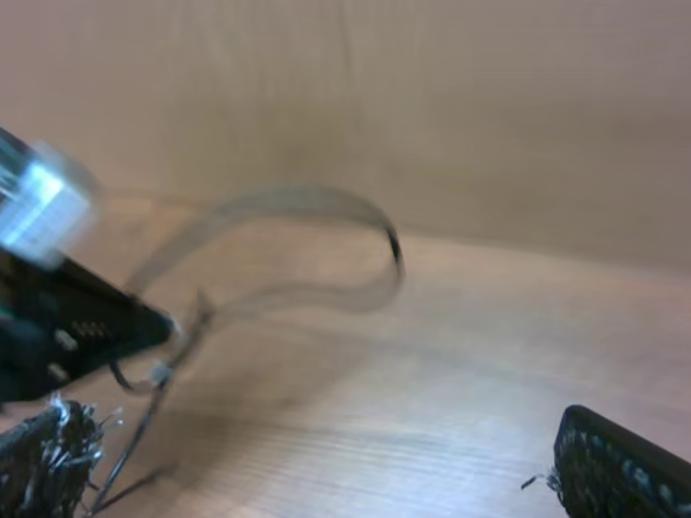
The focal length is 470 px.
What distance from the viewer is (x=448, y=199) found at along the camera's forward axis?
562 mm

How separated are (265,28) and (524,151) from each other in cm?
27.8

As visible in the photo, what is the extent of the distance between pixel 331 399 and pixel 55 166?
41.1 cm

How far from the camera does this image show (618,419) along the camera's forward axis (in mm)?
476

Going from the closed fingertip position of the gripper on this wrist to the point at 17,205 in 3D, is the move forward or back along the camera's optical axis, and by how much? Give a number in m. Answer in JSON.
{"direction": "forward", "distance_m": 0.095}

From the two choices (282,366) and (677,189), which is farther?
(282,366)

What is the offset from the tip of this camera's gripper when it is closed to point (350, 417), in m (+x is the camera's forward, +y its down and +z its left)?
(0.428, 0.143, -0.008)

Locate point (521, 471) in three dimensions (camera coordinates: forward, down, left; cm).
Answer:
(46.7, 21.1, -17.5)

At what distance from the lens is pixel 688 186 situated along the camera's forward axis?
448 millimetres

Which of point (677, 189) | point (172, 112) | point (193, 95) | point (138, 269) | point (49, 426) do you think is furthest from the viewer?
point (138, 269)

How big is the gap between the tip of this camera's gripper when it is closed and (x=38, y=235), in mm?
172

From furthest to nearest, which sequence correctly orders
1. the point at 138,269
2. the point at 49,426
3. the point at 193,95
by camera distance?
1. the point at 138,269
2. the point at 193,95
3. the point at 49,426

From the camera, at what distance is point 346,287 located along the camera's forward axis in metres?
0.612

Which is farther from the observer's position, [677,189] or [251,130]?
[251,130]

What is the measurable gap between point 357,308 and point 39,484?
1.706ft

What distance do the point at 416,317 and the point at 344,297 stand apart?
3.77 inches

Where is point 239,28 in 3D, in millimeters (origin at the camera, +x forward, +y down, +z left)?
(438, -220, 101)

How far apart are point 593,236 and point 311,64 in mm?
371

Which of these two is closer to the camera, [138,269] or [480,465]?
[480,465]

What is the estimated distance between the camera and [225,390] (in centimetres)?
56.5

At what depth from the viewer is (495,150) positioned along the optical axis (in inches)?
18.87

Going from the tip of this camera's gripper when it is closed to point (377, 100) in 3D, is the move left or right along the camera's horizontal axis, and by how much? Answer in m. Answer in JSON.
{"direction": "right", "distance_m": 0.035}

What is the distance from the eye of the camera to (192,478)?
20.36 inches

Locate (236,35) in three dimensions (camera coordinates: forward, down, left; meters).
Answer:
(0.446, -0.217, 0.105)

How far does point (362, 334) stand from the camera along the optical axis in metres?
0.573

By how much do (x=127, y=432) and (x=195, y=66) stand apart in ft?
1.431

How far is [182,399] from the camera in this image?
569mm
